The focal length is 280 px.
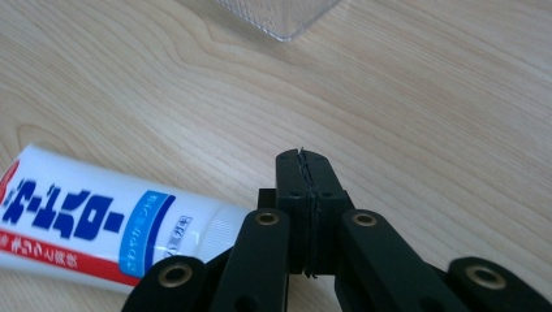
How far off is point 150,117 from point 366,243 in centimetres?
14.4

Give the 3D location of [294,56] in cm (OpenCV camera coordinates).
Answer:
(1.2, -6.2, 17.7)

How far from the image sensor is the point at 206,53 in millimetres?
183

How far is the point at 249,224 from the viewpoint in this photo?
0.068 m

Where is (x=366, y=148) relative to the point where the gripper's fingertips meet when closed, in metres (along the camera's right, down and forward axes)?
(0.038, -0.010, 0.034)

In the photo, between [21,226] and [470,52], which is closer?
[21,226]

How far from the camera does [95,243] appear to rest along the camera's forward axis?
0.113m

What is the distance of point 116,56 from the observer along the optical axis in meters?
0.187

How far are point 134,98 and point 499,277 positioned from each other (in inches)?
7.21

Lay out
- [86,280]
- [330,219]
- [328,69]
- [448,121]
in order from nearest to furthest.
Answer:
[330,219] < [86,280] < [448,121] < [328,69]

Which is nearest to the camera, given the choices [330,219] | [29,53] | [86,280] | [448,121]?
[330,219]

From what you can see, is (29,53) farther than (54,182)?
Yes

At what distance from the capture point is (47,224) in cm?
11.7

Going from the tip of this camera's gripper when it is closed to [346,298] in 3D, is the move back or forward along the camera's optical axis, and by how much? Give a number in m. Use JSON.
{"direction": "back", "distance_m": 0.043}

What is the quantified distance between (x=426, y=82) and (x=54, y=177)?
0.646 feet

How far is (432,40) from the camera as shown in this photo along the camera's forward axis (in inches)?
6.93

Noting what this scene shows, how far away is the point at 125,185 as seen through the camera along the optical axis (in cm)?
12.6

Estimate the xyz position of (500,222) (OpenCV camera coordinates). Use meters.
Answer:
(0.101, 0.030, 0.126)

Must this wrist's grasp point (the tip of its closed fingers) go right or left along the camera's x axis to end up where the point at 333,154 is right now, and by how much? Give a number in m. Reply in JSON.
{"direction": "right", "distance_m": 0.021}

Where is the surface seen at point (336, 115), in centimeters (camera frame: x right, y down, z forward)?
(3.4, -2.3, 15.7)

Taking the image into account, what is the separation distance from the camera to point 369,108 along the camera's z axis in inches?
6.18

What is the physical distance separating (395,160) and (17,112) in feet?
0.729

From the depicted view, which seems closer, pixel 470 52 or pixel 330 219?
pixel 330 219

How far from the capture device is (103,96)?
0.173 m

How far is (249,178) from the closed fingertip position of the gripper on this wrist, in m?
0.038

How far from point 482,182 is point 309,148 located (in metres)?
0.085

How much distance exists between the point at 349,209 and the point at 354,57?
126 mm
